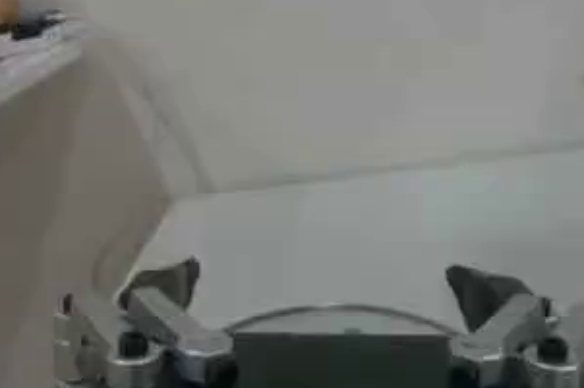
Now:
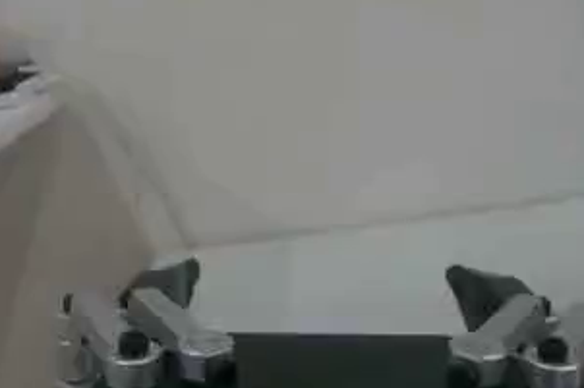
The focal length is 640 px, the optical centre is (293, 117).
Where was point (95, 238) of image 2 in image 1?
[119, 181]
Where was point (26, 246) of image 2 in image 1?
[54, 188]
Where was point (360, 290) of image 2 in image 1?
[368, 228]
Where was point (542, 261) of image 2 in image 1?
[544, 202]
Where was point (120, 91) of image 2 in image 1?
[142, 39]
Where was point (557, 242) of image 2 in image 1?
[561, 185]
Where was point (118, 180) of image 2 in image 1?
[140, 126]
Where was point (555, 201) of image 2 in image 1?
[563, 149]
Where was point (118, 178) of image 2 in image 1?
[140, 124]
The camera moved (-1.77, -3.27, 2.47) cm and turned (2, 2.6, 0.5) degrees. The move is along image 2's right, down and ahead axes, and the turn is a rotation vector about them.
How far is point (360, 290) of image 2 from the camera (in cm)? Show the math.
Same point in image 1: (368, 228)
Lens distortion: small
With the camera's turn undone = (368, 228) rotated by (-2, -2.6, -0.5) degrees = (340, 250)
Disparity in y = 250 − 290 = -40 px
Pixels from centre = 250 − 117 = 133 px
Depth = (focal length × move down − pixels from centre × move ahead) ÷ disparity = (640 × (-3.27) − 133 × 2.47) ÷ (-40) = (-2092.8 − 328.51) ÷ (-40) = -2421.31 ÷ (-40) = 60.5 cm
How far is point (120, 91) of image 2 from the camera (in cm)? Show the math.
Same point in image 1: (142, 39)
Lens distortion: small
With the camera's turn undone = (142, 39) rotated by (-2, -2.6, -0.5) degrees = (111, 62)
Disparity in y = 62 − 91 = -29 px
Pixels from centre = 62 − 117 = -55 px
Depth = (focal length × move down − pixels from centre × move ahead) ÷ disparity = (640 × (-3.27) − (-55) × 2.47) ÷ (-29) = (-2092.8 − (-135.85)) ÷ (-29) = -1956.95 ÷ (-29) = 67.5 cm
